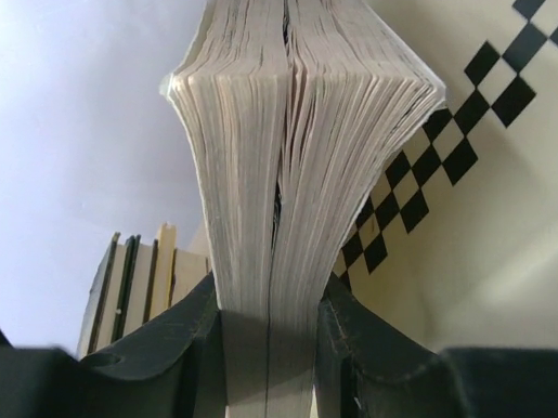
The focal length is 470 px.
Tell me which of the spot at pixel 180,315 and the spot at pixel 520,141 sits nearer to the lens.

the spot at pixel 180,315

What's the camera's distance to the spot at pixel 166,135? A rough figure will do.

approximately 51 centimetres

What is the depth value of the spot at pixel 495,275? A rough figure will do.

approximately 12 centimetres

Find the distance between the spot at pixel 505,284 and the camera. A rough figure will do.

approximately 12 centimetres

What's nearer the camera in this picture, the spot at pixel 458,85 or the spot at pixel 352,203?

the spot at pixel 352,203

